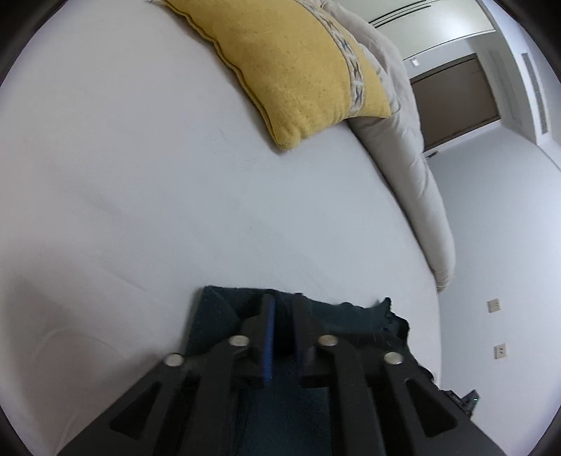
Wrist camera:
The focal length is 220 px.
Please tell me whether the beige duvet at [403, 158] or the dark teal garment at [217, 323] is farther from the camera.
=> The beige duvet.
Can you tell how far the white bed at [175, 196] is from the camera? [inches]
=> About 4.7 in.
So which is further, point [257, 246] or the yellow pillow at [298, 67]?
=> The yellow pillow at [298, 67].
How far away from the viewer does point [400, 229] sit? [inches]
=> About 20.3 in.
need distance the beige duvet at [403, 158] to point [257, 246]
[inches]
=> About 21.0 in.
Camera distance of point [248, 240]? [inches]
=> About 5.9 in.
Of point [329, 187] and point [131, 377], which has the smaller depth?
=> Point [131, 377].
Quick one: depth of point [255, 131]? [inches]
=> About 7.8 in.
